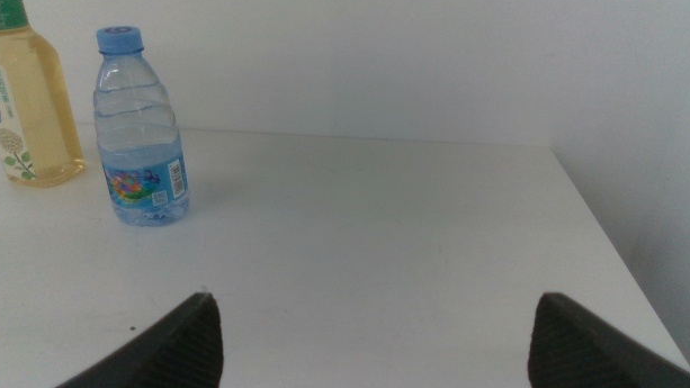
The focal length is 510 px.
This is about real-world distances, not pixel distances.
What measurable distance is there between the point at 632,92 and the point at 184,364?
2.070ft

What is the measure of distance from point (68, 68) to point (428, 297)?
51.2 centimetres

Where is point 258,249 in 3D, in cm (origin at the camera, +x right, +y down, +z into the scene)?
(-7.2, 4.6, 42.4)

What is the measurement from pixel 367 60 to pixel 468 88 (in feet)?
0.41

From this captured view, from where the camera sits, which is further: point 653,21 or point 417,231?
point 653,21

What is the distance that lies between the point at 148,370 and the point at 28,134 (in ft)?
1.56

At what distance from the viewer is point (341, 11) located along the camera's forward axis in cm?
56.1

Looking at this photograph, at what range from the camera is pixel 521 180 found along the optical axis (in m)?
0.55

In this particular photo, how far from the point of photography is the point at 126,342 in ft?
1.07

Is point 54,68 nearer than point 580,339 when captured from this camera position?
No

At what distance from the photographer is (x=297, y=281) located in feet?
1.27

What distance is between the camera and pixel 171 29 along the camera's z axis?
0.58 metres

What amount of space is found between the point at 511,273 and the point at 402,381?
0.482 feet

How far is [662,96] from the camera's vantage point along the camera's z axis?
591mm

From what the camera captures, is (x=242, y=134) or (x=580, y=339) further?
(x=242, y=134)

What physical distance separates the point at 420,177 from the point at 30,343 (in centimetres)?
38.0

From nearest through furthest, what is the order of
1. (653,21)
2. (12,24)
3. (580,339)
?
(580,339) < (12,24) < (653,21)

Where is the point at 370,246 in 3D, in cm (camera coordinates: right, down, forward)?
(2.2, 4.5, 43.1)

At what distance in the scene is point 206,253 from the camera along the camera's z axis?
16.35 inches

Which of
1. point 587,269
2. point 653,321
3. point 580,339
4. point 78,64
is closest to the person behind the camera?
point 580,339

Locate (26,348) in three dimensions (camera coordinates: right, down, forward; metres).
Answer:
(-0.201, 0.097, 0.320)

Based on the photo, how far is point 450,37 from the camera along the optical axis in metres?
0.57

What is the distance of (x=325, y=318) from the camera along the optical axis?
1.155ft
